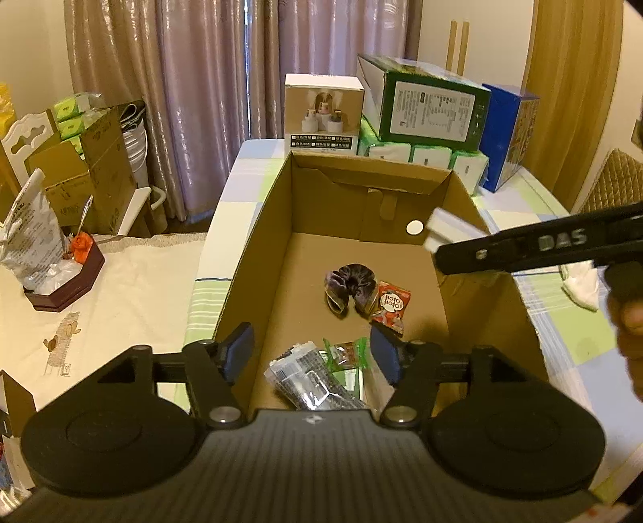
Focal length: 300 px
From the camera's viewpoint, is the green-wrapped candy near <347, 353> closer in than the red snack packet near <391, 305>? yes
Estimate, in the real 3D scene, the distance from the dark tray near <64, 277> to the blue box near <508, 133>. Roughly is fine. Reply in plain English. The distance is about 115 cm.
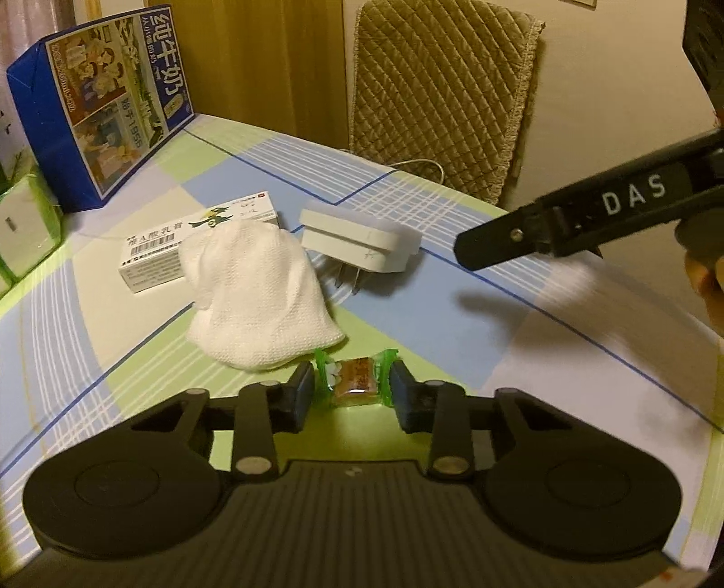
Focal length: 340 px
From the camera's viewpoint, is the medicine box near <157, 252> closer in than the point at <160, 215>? yes
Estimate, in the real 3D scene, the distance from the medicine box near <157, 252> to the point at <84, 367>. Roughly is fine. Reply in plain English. The distance is about 10 cm.
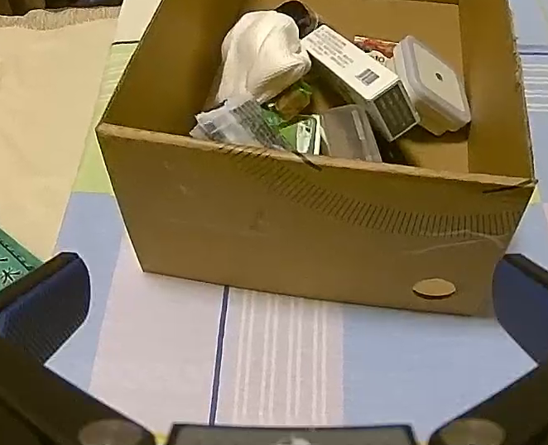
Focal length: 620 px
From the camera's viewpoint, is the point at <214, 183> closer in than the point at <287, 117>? yes
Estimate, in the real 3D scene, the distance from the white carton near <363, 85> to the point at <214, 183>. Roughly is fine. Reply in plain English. The distance is about 14 cm.
